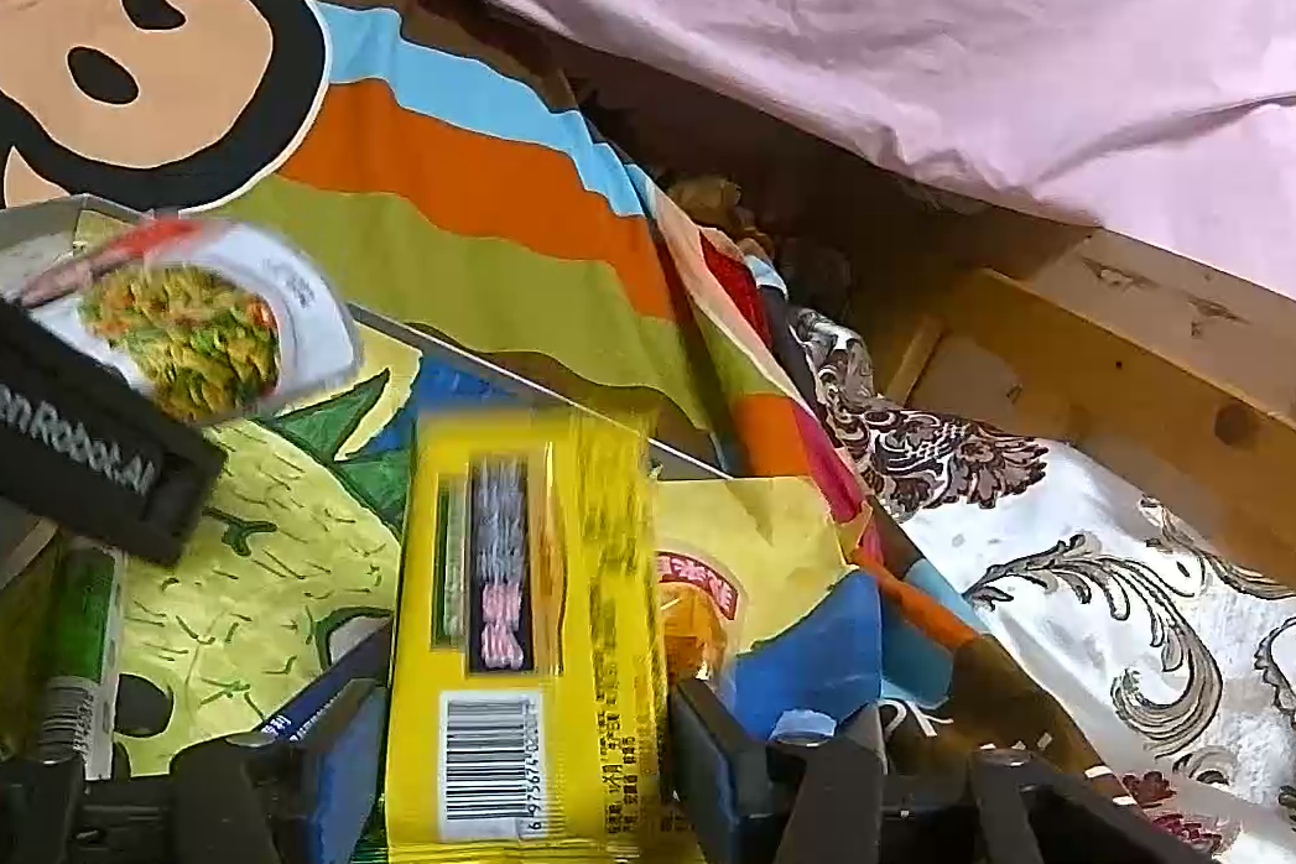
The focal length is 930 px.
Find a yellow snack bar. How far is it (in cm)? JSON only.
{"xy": [529, 655], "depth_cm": 14.3}
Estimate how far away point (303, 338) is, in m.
0.20
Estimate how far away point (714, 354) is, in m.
0.44
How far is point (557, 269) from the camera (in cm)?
45.4
